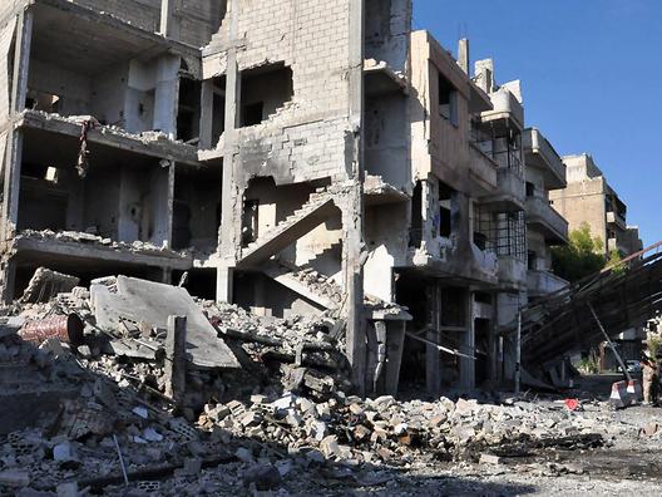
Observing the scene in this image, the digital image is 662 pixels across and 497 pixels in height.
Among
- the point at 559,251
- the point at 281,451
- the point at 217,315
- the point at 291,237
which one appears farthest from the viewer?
the point at 559,251

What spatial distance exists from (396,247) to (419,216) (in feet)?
5.93

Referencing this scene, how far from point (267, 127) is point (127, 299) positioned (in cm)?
1033

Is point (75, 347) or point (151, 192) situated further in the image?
point (151, 192)

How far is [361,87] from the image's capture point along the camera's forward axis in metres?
21.5

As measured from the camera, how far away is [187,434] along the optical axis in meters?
10.7

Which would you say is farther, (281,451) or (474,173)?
(474,173)

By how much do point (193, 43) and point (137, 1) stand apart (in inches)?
105

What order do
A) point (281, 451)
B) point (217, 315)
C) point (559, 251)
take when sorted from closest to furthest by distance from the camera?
point (281, 451) < point (217, 315) < point (559, 251)

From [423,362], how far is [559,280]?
440 inches

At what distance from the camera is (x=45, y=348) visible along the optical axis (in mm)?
11393

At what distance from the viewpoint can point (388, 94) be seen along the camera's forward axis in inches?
917

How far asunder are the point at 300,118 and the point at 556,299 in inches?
433

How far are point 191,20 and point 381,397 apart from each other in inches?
700

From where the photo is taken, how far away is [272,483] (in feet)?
28.6

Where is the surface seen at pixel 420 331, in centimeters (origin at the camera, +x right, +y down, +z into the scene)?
(298, 277, 2353)

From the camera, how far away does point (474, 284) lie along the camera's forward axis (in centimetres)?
2605

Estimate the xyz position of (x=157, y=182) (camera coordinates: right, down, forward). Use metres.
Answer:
(-6.04, -2.29, 24.79)

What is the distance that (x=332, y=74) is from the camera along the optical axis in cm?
2209

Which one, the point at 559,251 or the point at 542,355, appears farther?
the point at 559,251

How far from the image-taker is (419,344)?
25.9 meters

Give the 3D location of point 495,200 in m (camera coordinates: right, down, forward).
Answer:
(6.36, -1.86, 27.29)

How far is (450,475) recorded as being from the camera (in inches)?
390
